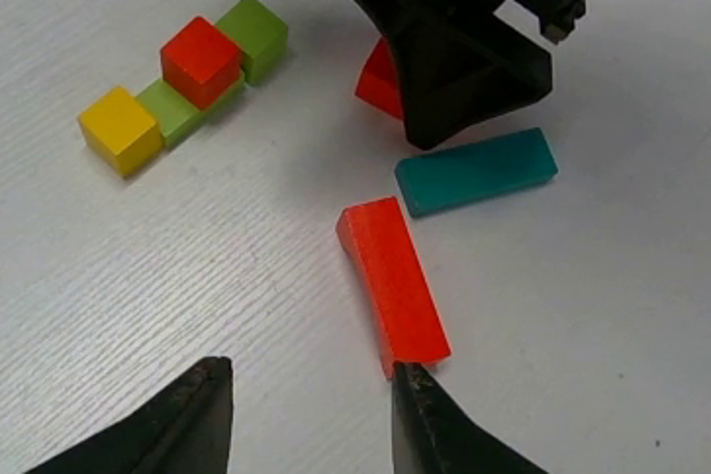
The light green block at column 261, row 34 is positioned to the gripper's left.
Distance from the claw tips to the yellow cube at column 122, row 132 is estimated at 21.7 centimeters.
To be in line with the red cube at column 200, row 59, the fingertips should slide 5.4 centimeters to the left.
